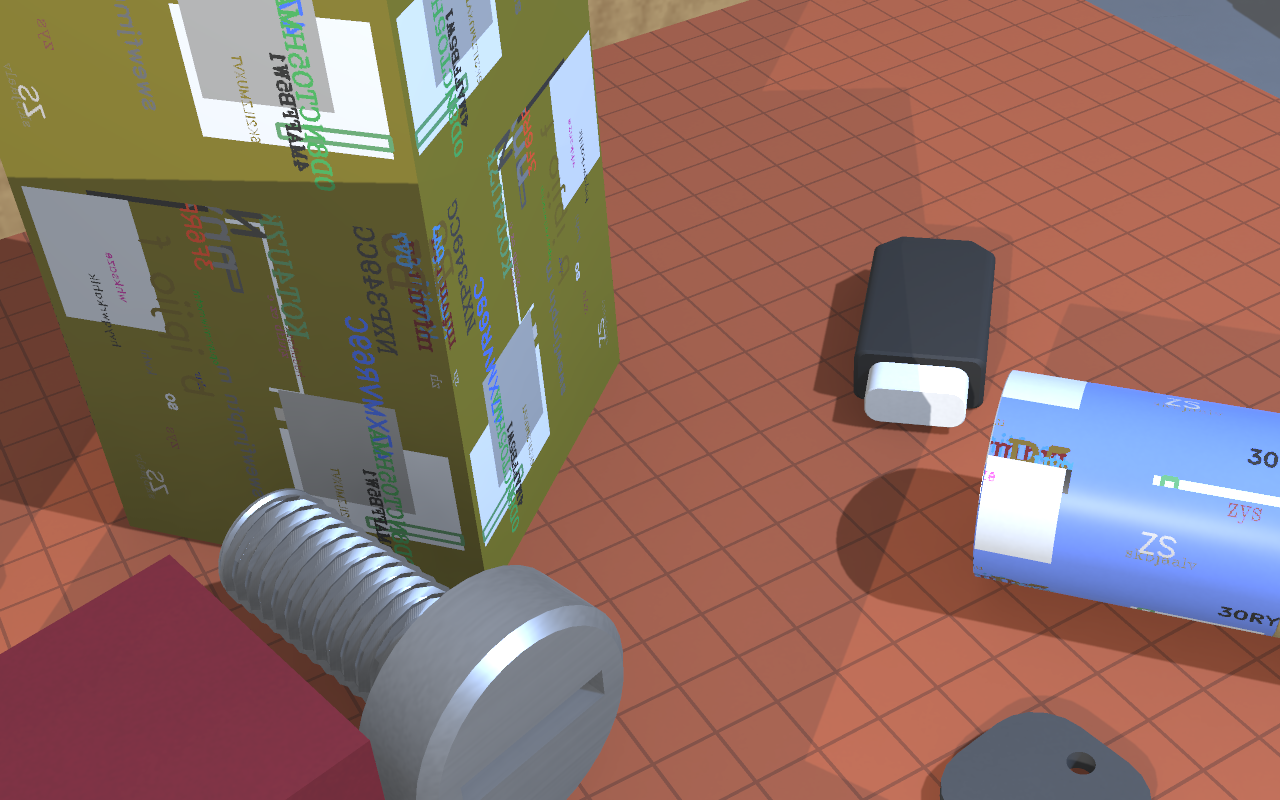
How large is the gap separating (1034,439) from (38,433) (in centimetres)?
18.3

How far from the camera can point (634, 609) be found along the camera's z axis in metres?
0.262

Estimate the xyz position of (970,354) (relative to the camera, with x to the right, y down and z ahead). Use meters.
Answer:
(0.058, -0.008, 0.289)

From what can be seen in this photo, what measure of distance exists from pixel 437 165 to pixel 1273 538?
5.00 inches

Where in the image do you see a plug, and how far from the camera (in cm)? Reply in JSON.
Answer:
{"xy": [925, 331], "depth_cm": 29.5}

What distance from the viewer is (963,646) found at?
0.251 meters

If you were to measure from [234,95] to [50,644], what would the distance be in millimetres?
74

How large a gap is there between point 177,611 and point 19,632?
0.076m

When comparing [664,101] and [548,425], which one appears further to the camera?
[664,101]

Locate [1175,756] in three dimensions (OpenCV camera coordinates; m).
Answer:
(0.076, 0.051, 0.233)

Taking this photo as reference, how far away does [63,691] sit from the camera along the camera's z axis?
19.6 centimetres

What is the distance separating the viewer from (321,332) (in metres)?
0.239

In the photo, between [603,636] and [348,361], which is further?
[348,361]

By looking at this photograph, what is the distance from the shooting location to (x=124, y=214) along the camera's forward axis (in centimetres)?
23.7

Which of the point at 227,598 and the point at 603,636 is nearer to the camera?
the point at 603,636

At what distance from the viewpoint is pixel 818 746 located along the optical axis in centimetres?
23.8

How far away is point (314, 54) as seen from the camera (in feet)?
0.683

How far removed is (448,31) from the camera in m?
0.218
